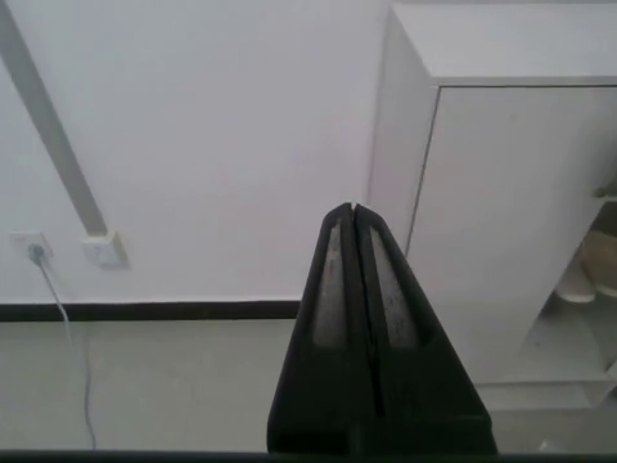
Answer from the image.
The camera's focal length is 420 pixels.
Query: Compared with the cabinet at (x=513, y=232), is the surface at (x=178, y=400) farther from the camera? Reply YES or NO. Answer "NOT_FOUND" if you can't see it.
Result: YES
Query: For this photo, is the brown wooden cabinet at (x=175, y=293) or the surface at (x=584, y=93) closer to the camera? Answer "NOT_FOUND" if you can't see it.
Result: NOT_FOUND
